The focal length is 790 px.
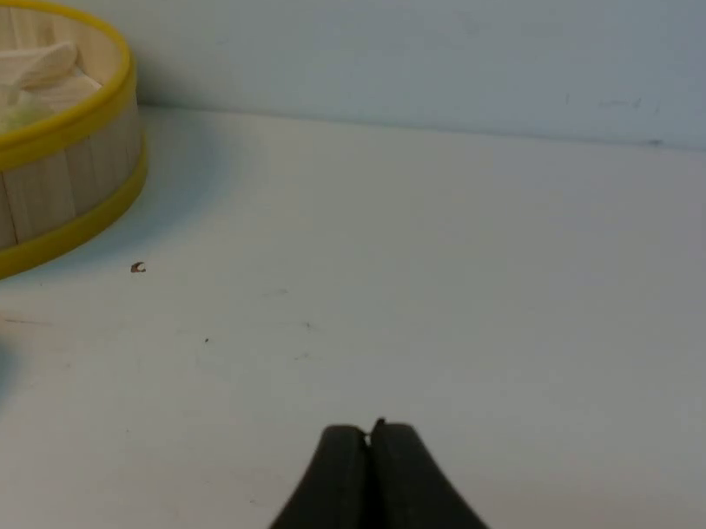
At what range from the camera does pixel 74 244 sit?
0.42m

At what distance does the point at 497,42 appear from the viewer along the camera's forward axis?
530 millimetres

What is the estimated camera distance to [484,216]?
0.47m

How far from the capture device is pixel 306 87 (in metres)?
0.56

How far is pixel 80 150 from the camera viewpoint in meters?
0.40

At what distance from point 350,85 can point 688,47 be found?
0.22m

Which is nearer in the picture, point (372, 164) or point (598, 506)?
point (598, 506)

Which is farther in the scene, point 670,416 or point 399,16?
point 399,16

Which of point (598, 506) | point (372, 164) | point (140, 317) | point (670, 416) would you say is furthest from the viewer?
point (372, 164)

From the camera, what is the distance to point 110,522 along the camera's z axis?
0.897ft

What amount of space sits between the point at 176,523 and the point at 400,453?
0.641 feet

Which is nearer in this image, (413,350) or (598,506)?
(598,506)

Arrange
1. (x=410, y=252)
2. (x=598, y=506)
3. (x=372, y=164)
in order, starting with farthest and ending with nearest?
(x=372, y=164), (x=410, y=252), (x=598, y=506)

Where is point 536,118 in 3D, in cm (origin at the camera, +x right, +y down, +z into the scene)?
(12.8, -10.3, 55.7)

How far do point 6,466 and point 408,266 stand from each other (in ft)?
0.71

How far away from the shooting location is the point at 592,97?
544 millimetres

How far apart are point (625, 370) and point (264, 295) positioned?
6.81 inches

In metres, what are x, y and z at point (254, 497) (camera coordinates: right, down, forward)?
(-0.036, 0.085, 0.285)

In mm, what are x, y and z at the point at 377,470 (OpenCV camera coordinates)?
(3, 26, 99)

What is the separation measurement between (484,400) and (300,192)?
0.666 ft

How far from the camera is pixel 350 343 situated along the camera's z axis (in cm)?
36.1

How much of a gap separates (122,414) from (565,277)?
0.23 metres

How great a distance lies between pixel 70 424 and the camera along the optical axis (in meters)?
0.31
